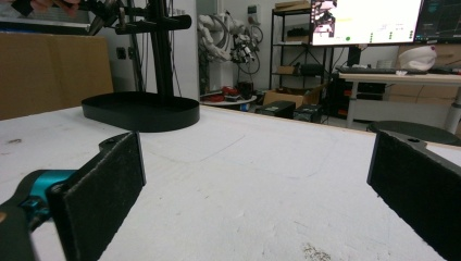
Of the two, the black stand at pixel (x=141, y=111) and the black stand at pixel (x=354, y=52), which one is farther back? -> The black stand at pixel (x=354, y=52) is deeper.
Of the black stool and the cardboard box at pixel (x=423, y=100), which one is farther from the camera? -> The cardboard box is more distant.
